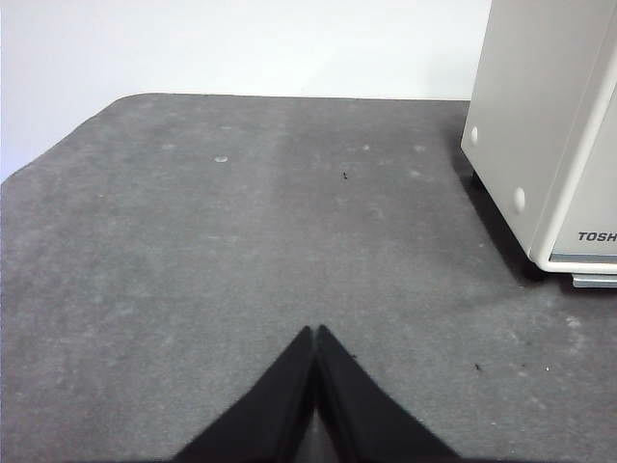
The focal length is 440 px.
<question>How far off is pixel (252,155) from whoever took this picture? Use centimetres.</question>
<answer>51.8 cm</answer>
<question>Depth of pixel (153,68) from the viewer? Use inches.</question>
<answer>27.2 in</answer>
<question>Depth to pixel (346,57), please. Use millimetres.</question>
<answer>671 mm</answer>
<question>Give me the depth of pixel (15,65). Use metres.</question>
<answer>0.687 m</answer>
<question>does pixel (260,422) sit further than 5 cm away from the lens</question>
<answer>yes</answer>
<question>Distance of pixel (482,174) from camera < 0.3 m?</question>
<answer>no</answer>
